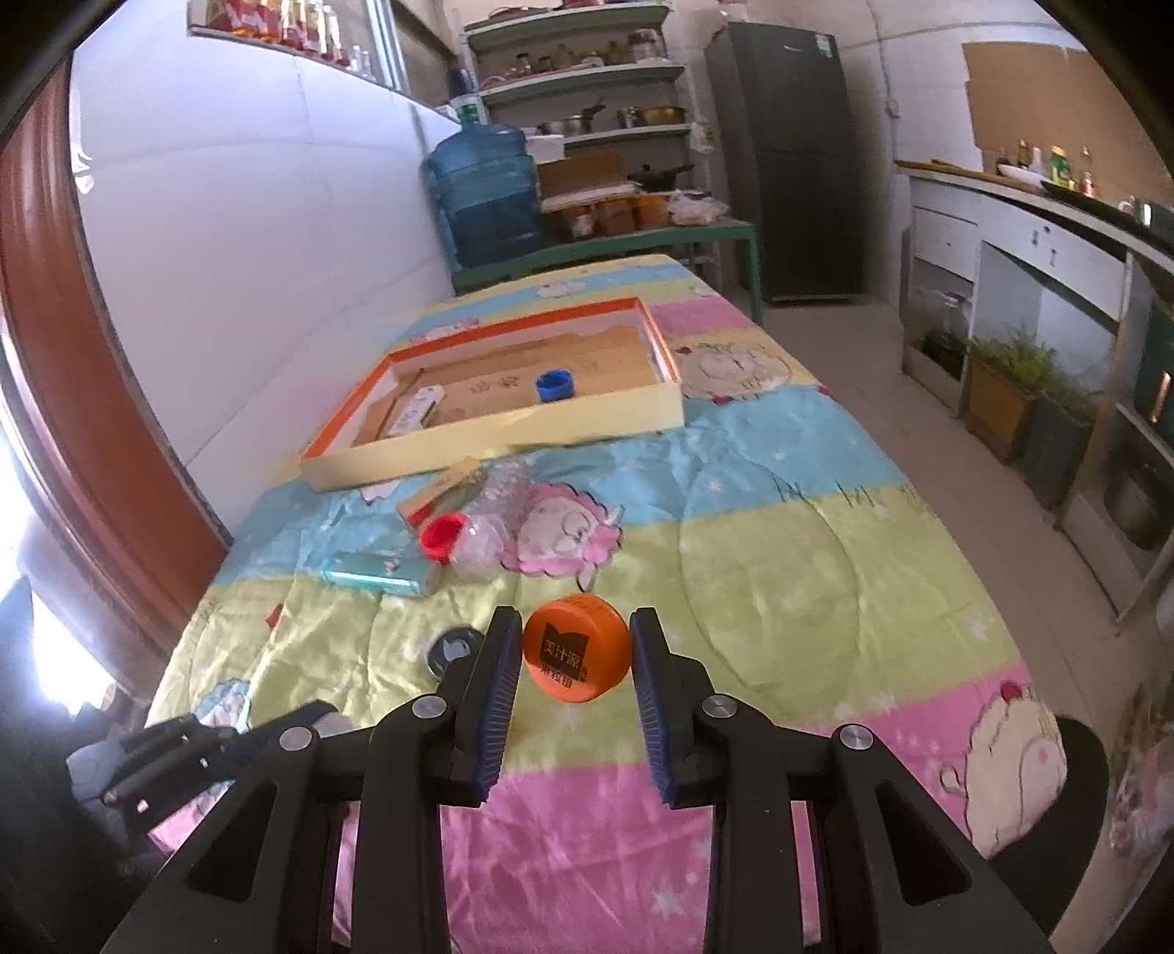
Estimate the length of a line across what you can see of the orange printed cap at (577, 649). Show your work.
Real size ~ 2.9 cm
Endpoints: (561, 598), (594, 699)
Apparent size = sqrt((594 - 561)**2 + (699 - 598)**2) = 106 px
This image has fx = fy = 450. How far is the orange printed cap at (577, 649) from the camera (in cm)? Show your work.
Depth = focal length * real size / apparent size = 450 * 2.9 / 106 = 12.3 cm
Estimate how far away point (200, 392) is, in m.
0.295
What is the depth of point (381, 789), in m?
0.054
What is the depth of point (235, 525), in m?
0.330
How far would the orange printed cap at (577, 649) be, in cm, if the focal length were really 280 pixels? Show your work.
Depth = focal length * real size / apparent size = 280 * 2.9 / 106 = 7.7 cm
